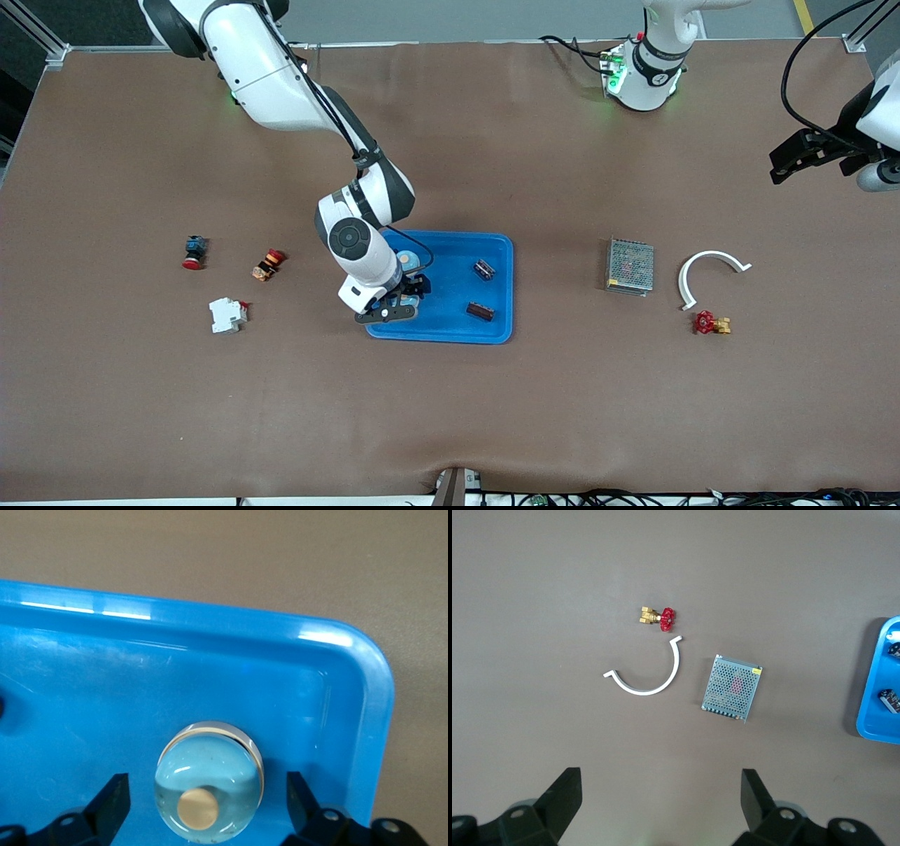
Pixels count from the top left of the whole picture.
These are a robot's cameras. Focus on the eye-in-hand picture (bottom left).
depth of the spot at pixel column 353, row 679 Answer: 13.4 centimeters.
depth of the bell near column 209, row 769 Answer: 13.4 centimeters.
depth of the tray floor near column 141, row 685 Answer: 17.2 centimeters.
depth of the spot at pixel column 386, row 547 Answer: 15.0 centimeters.
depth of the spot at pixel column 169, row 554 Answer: 16.6 centimeters.
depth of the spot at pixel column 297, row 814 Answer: 12.5 centimeters.
